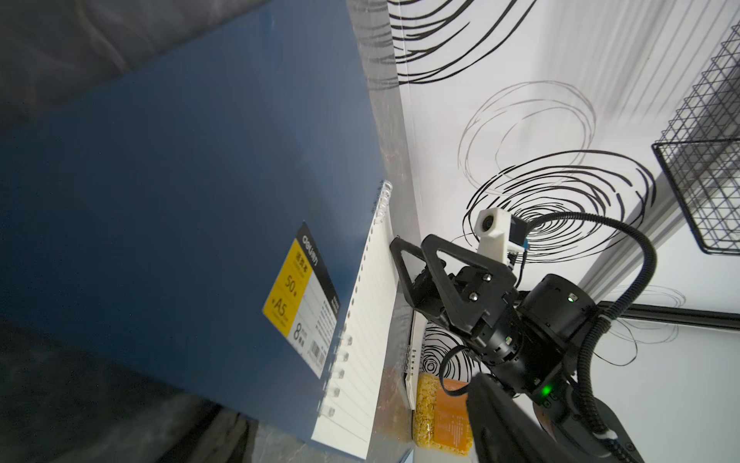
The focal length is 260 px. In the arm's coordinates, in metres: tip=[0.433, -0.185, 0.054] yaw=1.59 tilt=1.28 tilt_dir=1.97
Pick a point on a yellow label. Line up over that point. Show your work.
Yellow label: pixel (289, 288)
Where the gripper would land: (265, 359)
Gap right in the image ≈ 0.018 m
Gap up in the image ≈ 0.023 m
Image right, in the arm's axes = (cos(yaw), sin(yaw)) = (cos(1.59), sin(1.59)) = (-0.019, 1.000)
Image up, in the arm's axes = (-sin(yaw), cos(yaw)) = (-1.000, -0.019)
Move = gap right × image right + gap up × image up = 0.018 × (-0.019, 1.000) + 0.023 × (-1.000, -0.019) = (-0.023, 0.018) m
Target = tip + move = (0.433, -0.185) + (-0.023, 0.018) = (0.410, -0.167) m
Length of the move = √((-0.023)² + 0.018²) = 0.029 m
Lined up before moving (within 0.02 m)? 0.029 ≥ 0.02, so no
